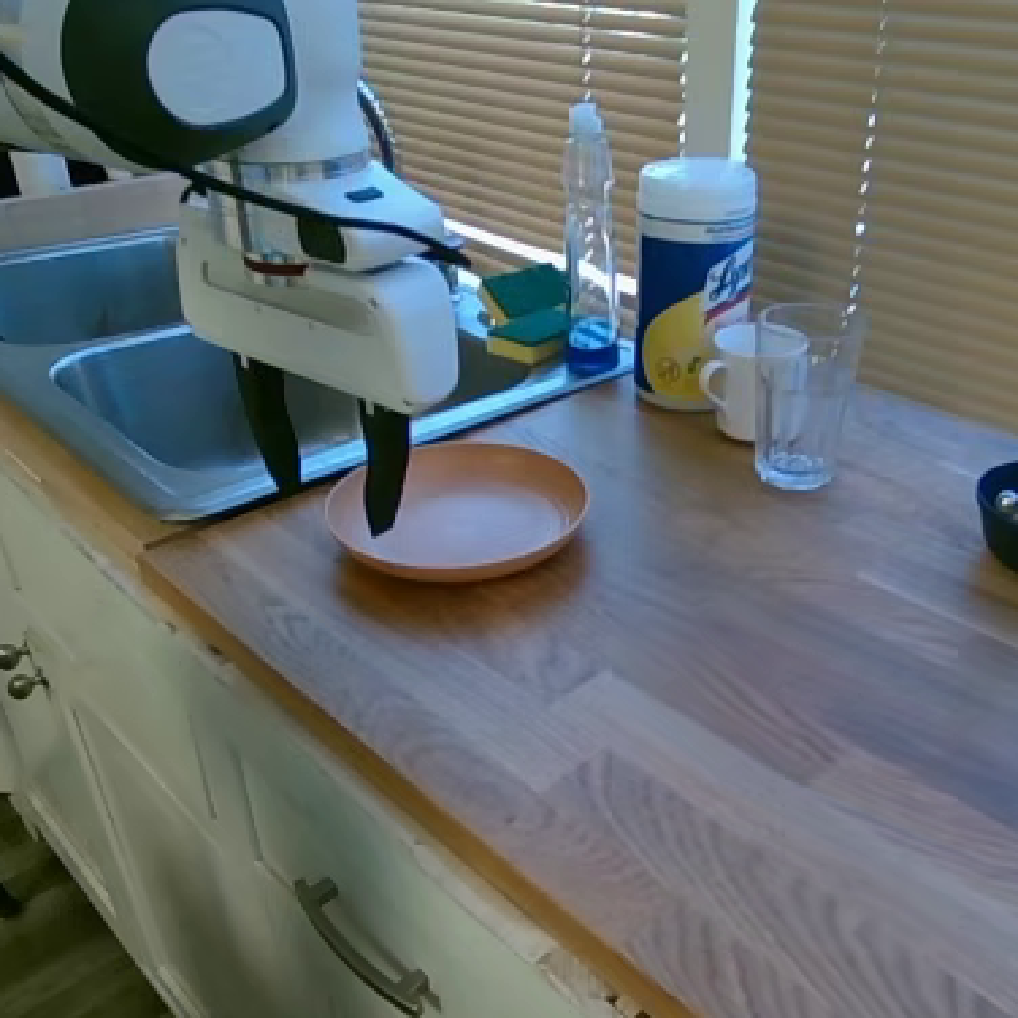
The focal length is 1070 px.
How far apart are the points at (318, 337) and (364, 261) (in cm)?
8.1
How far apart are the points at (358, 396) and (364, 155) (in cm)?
12.8
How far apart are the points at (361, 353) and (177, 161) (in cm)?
13.6
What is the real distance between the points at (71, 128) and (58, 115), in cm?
0.7
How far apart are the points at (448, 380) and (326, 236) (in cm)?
9.5
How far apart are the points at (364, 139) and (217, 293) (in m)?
0.14
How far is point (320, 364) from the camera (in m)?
0.60
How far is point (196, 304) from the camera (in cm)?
64.2
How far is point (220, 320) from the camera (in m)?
0.63
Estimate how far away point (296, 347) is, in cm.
60.3
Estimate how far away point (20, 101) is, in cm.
45.3
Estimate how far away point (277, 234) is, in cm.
54.0
